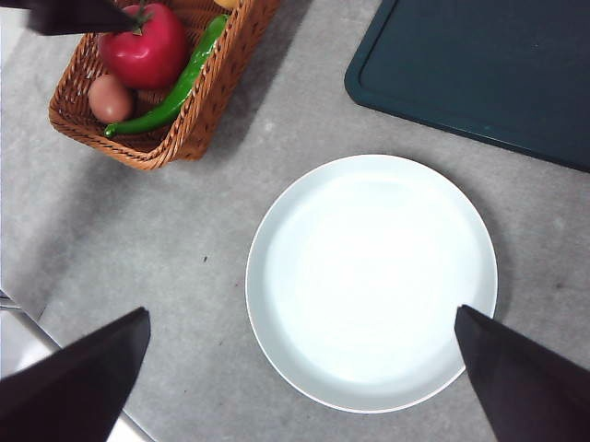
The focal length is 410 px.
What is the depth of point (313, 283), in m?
0.328
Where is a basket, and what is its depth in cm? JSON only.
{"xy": [198, 119], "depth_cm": 37.8}
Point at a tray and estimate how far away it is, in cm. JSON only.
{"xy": [480, 74], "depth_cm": 31.7}
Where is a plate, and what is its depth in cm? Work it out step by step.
Pixel: (370, 281)
Endpoints: (308, 397), (431, 168)
Apparent size = sqrt((431 - 308)**2 + (397 - 168)**2) = 260 px
True size ~ 18.4 cm
Depth = focal length * true size / apparent size = 410 * 18.4 / 260 = 29.0 cm
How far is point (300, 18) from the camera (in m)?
0.411
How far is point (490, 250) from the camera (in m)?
0.271
